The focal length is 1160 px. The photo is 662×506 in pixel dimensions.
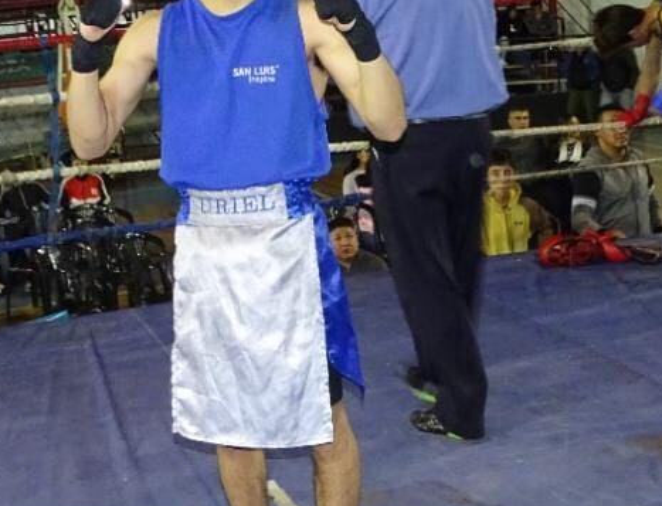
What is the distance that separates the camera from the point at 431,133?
262cm

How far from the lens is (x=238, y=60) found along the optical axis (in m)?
1.80

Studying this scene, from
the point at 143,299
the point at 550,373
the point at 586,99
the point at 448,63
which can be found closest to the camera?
the point at 448,63

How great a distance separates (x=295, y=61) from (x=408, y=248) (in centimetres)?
94

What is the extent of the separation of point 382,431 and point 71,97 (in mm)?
1287

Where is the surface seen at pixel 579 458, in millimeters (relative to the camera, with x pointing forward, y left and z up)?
(2529, -539, -446)

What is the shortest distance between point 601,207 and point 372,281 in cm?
115

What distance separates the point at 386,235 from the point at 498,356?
706mm

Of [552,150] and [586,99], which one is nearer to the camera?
[552,150]

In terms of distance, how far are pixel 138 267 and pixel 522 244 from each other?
1958 millimetres

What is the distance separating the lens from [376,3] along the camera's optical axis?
102 inches

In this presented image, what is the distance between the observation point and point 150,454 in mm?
2760

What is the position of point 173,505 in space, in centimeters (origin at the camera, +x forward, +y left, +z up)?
(247, 34, -54)

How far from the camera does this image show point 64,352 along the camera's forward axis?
3602mm

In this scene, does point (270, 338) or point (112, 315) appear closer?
point (270, 338)

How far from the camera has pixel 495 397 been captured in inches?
116

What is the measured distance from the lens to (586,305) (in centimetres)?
359

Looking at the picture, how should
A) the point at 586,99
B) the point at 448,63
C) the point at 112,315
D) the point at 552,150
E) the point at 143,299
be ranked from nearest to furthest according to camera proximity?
1. the point at 448,63
2. the point at 112,315
3. the point at 143,299
4. the point at 552,150
5. the point at 586,99

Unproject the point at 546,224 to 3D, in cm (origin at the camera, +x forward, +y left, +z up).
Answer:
(491, -91, 12)

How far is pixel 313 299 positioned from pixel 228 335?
0.15m

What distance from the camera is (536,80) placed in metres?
11.3

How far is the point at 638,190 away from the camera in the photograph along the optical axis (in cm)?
473

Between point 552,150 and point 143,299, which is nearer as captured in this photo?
point 143,299
